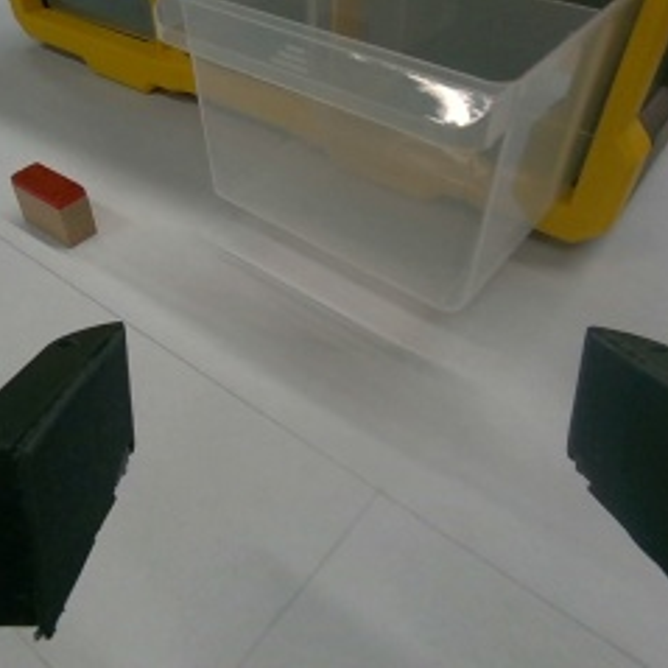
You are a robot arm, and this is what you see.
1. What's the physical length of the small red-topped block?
0.041 meters or so.
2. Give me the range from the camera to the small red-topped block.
Approximately 0.252 meters.
